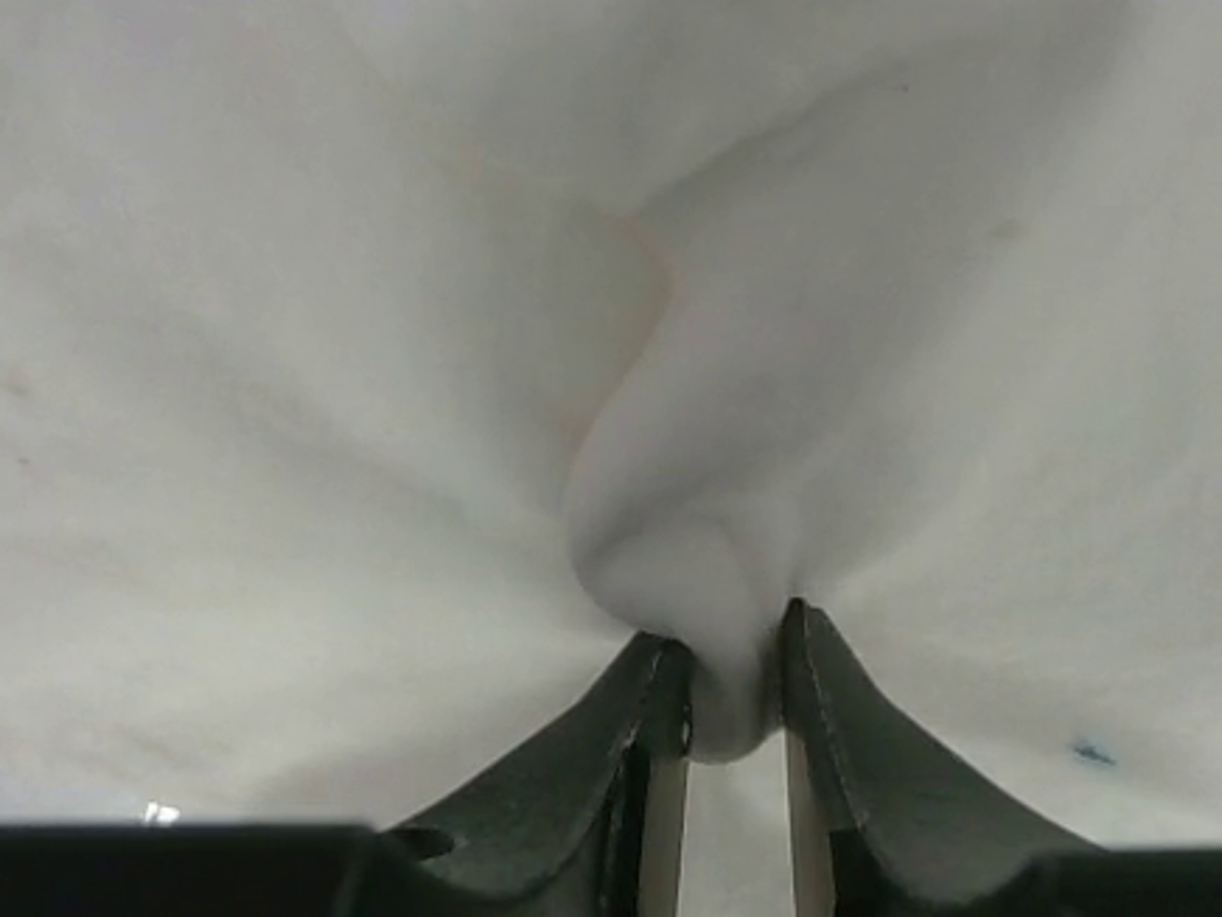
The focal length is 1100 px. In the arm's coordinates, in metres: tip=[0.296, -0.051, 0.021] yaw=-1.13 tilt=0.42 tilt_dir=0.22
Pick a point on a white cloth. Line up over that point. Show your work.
White cloth: at (931, 231)
Going straight down, the gripper lands at: (728, 612)
Gap right in the image ≈ 0.026 m
Gap up in the image ≈ 0.052 m
Image right, in the arm's axes = (cos(yaw), sin(yaw)) = (cos(-1.13), sin(-1.13)) = (0.427, -0.904)
Image up, in the arm's axes = (-sin(yaw), cos(yaw)) = (0.904, 0.427)
Move = gap right · image right + gap up · image up = 0.026 · (0.427, -0.904) + 0.052 · (0.904, 0.427) = (0.058, -0.001) m
Target = tip + move = (0.296, -0.051) + (0.058, -0.001) = (0.354, -0.052) m
Distance to move = √(0.058² + (-0.001)²) = 0.058 m
Lined up already (within 0.02 m)? 0.058 ≥ 0.02, so no
